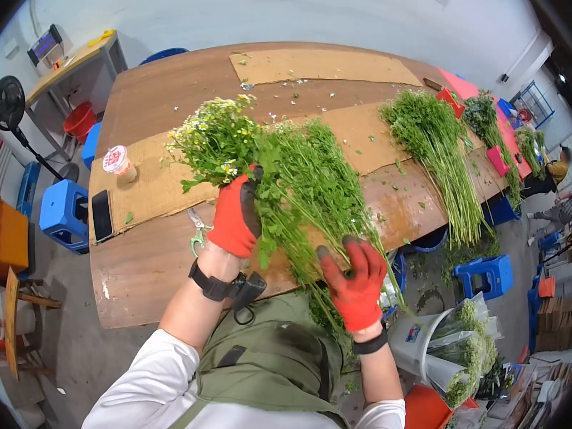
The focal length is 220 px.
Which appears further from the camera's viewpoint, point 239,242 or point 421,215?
point 421,215

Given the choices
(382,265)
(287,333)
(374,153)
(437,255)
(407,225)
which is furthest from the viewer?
(437,255)

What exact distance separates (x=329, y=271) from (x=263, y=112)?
25.29 inches

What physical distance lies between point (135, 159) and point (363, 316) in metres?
0.762

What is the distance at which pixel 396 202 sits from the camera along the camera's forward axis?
0.702 meters

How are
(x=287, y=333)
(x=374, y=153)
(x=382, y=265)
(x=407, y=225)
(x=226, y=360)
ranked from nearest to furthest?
(x=382, y=265), (x=226, y=360), (x=287, y=333), (x=407, y=225), (x=374, y=153)

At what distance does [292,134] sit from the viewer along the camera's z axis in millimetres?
636

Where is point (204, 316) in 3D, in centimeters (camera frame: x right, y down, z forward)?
(-12.0, 15.0, 28.1)

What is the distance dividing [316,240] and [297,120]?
433 millimetres

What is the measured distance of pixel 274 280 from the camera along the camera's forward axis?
0.550 meters

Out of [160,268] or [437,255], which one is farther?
[437,255]

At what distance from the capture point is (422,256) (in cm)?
145.8

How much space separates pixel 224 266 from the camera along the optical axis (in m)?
0.278

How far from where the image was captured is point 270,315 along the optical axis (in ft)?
1.679

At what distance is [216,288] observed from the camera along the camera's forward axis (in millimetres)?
276

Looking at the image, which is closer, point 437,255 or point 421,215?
point 421,215

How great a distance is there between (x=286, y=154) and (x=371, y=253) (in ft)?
1.436

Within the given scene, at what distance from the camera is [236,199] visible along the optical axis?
275 millimetres

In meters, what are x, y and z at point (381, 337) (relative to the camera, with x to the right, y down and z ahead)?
(0.170, 0.218, 0.319)

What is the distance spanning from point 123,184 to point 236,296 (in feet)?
1.760

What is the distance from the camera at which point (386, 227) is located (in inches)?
25.86

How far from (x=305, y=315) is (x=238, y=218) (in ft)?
1.670

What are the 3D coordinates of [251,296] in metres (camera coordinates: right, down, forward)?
(-0.050, 0.121, 0.307)
